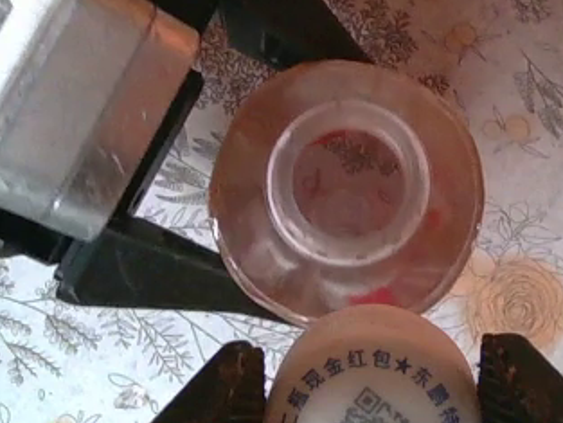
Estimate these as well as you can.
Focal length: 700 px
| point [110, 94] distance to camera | 0.117 m |
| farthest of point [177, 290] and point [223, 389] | point [177, 290] |
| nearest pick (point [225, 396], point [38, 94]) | point [225, 396] |
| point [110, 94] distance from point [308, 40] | 0.078 m |
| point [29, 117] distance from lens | 0.115 m |
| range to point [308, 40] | 0.181 m |
